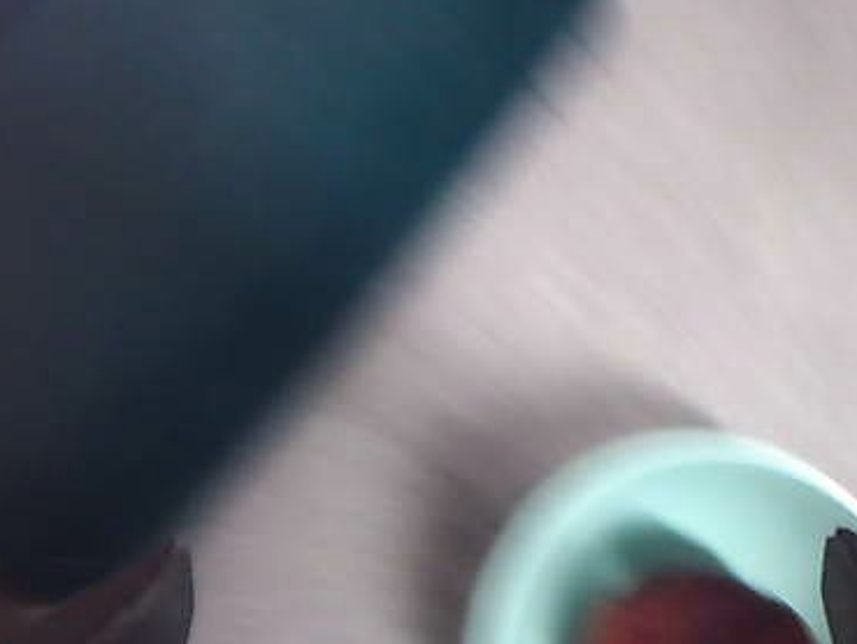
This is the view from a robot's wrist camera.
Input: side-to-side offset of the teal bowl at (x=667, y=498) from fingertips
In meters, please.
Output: 0.046 m to the right
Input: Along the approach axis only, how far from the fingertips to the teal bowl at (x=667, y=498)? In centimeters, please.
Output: 17.4 cm
